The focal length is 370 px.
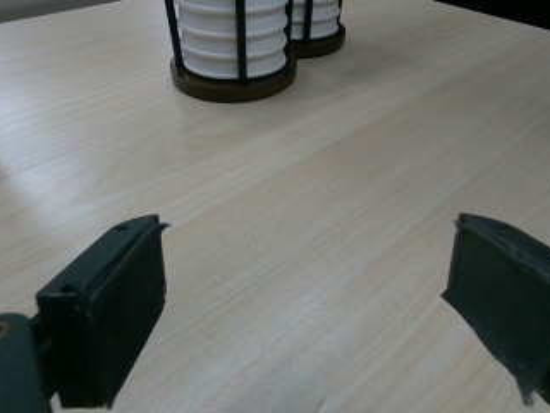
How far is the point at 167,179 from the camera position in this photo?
0.222 m

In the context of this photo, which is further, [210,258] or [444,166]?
[444,166]

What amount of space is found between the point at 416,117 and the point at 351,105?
50 millimetres

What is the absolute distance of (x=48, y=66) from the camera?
0.340 metres

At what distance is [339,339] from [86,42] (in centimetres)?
39.0

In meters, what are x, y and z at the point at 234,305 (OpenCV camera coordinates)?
(-0.017, 0.043, 0.161)

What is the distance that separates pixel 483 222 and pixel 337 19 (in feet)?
1.118

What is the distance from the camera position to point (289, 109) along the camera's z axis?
285 mm

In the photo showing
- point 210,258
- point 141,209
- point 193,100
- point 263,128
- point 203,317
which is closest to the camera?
point 203,317

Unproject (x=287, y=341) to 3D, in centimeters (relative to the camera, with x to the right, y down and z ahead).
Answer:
(0.5, 5.4, 14.9)

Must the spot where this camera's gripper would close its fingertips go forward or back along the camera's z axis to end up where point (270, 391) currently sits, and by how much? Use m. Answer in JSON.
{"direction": "forward", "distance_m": 0.022}

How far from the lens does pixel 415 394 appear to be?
0.134 m

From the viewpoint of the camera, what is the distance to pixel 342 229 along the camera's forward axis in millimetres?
194

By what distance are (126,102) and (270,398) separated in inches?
9.68

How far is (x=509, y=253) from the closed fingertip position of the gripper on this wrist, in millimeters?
54

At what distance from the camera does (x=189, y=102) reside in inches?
11.49

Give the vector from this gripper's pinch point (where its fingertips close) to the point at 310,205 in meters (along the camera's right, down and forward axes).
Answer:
(0.009, -0.008, 0.094)

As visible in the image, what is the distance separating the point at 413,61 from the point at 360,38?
0.071 meters

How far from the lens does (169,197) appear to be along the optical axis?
21.1 cm

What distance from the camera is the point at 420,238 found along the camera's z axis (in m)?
0.191

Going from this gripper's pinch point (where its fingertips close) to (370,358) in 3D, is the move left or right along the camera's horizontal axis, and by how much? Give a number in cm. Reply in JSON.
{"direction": "right", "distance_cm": 2.6}

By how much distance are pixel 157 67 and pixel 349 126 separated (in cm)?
18.7

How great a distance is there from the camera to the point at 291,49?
0.344m

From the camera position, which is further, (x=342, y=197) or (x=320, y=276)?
(x=342, y=197)

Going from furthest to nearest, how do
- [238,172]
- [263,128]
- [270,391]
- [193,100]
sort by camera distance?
[193,100], [263,128], [238,172], [270,391]

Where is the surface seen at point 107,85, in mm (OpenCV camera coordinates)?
(-140, -101, 312)
